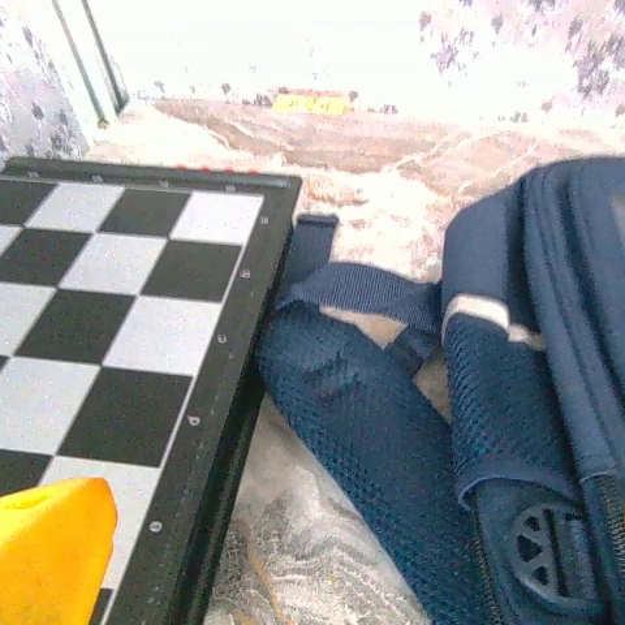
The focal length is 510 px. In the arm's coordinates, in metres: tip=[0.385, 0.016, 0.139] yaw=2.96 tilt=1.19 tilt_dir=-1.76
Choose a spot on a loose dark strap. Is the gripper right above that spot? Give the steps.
Loose dark strap: pixel (361, 289)
Going straight down, the gripper lands at: (361, 611)
Offset right in the picture: about -0.001 m
Offset up in the picture: about 0.135 m
Picture right, in the arm's axes = (cos(yaw), sin(yaw)) = (cos(2.96), sin(2.96)) = (-0.984, 0.181)
Picture up, in the arm's axes = (-sin(yaw), cos(yaw)) = (-0.181, -0.984)
Move = offset right * picture right + offset up * picture up = -0.001 * (-0.984, 0.181) + 0.135 * (-0.181, -0.984) = (-0.023, -0.133) m
Target = tip + move = (0.385, 0.016) + (-0.023, -0.133) = (0.362, -0.117) m
Distance to move = sqrt((-0.023)^2 + (-0.133)^2) = 0.135 m
Lined up (within 0.02 m)? 0.135 >= 0.02, so no
